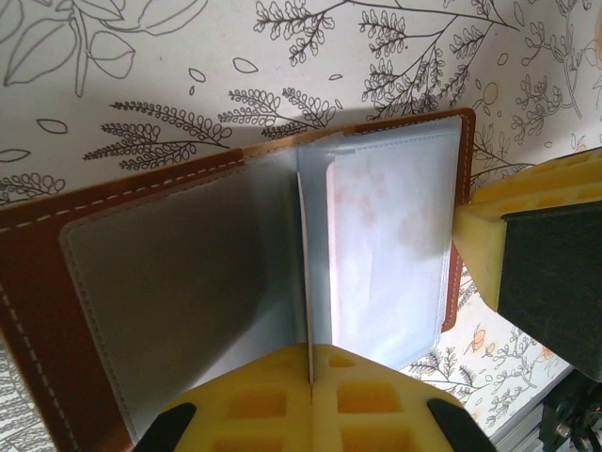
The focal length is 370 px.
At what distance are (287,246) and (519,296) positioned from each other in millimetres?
77

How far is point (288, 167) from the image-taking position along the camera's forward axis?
4.33 inches

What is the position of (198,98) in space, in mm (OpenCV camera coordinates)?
(-27, -33, 94)

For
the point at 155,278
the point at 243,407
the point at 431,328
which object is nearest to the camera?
the point at 243,407

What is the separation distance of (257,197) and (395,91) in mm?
61

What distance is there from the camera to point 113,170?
89 mm

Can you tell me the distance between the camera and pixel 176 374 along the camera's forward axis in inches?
4.06

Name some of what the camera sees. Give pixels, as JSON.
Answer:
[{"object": "clear sleeve", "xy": [390, 246]}]

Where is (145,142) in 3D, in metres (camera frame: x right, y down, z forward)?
(-0.040, -0.021, 0.091)

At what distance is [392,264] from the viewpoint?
0.129 metres

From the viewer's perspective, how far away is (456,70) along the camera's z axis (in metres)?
0.137

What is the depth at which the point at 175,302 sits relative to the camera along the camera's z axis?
0.098m

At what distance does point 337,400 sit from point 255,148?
0.069 meters

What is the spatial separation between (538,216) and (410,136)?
44 mm

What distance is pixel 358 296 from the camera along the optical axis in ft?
0.407

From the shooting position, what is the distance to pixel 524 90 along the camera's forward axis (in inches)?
6.33

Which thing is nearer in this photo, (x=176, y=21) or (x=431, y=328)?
(x=176, y=21)

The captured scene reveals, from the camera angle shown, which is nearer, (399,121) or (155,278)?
(155,278)
